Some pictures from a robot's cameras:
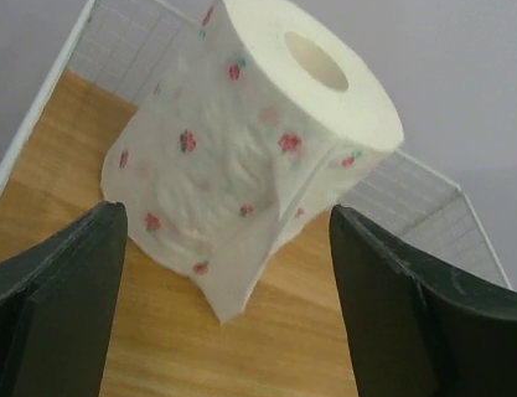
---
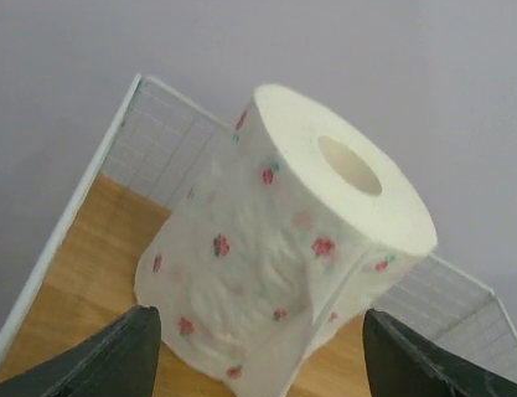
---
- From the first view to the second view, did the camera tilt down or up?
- Up.
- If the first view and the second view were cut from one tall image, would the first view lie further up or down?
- Down.
